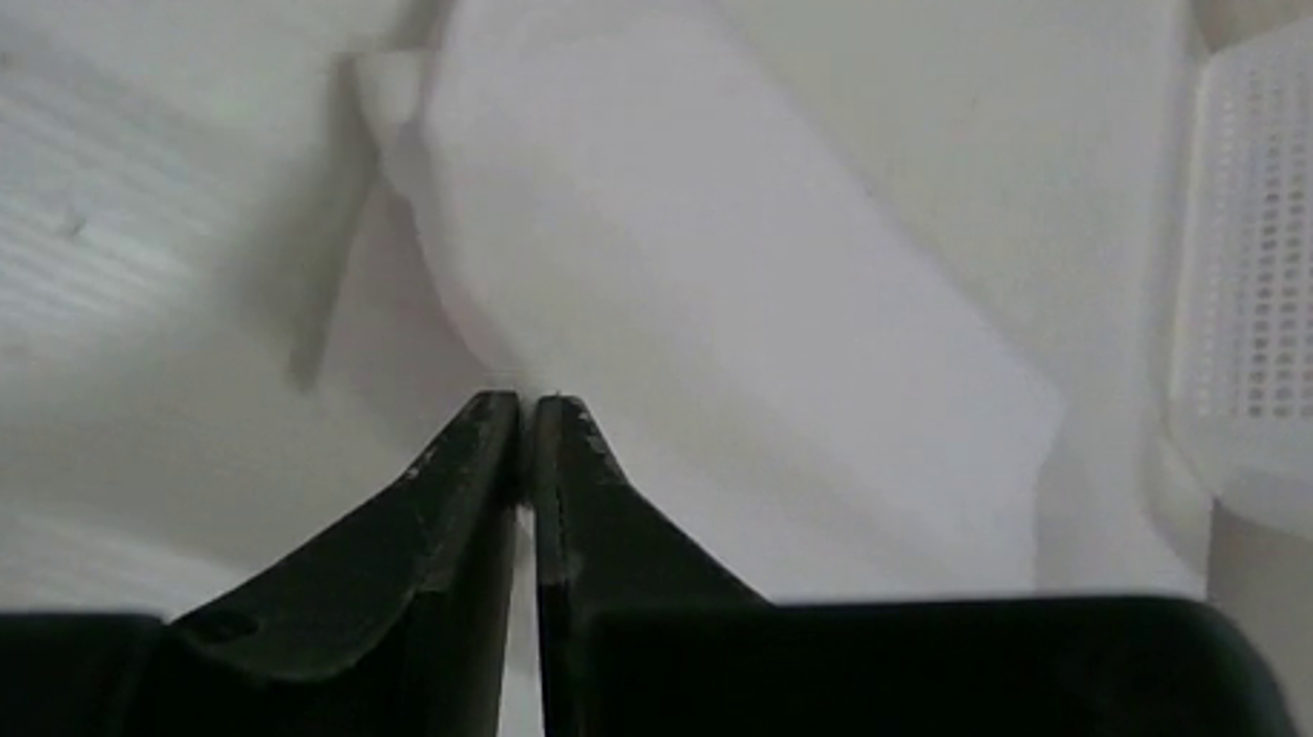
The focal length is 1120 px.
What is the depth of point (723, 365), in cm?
30.4
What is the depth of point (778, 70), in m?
0.327
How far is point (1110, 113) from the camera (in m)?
0.584
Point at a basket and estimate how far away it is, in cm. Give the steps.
Position in the image: (1297, 225)
Endpoints: (1282, 529), (1296, 24)
Apparent size = √((1296 − 1282)² + (529 − 24)²) = 505 px
Physical size ≈ 32.4 cm
Distance = focal length × physical size ÷ apparent size = 1120 × 32.4 ÷ 505 = 71.9 cm
